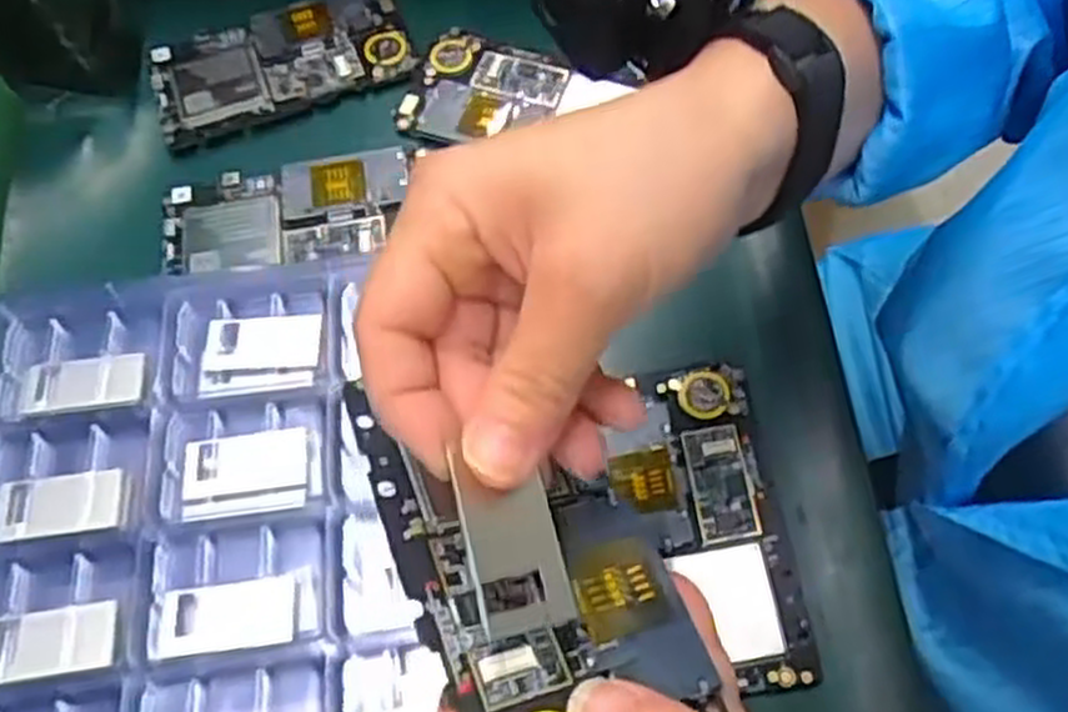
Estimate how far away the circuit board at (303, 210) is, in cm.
44.1
